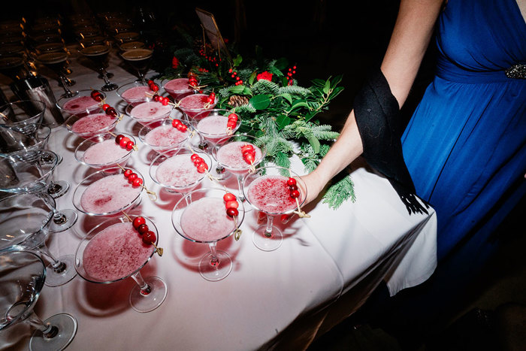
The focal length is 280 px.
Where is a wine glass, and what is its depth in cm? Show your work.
Pixel: (122, 260)
Opposite edges: (92, 229), (161, 303)
Apparent size = √((161 - 92)² + (303 - 229)²) = 101 px
Physical size ≈ 15.8 cm
Distance = focal length · physical size / apparent size = 280 · 15.8 / 101 = 43.8 cm
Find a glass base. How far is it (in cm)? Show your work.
Pixel: (150, 298)
Opposite edges: (131, 307), (165, 283)
Apparent size = √((165 - 131)² + (307 - 283)²) = 42 px
Physical size ≈ 6.4 cm
Distance = focal length · physical size / apparent size = 280 · 6.4 / 42 = 42.7 cm
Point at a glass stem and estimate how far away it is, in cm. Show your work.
Pixel: (41, 325)
Opposite edges: (28, 316), (55, 334)
Apparent size = √((55 - 28)² + (334 - 316)²) = 32 px
Physical size ≈ 4.6 cm
Distance = focal length · physical size / apparent size = 280 · 4.6 / 32 = 40.2 cm
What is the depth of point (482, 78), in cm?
58.9
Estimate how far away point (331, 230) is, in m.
0.53
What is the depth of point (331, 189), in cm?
57.6
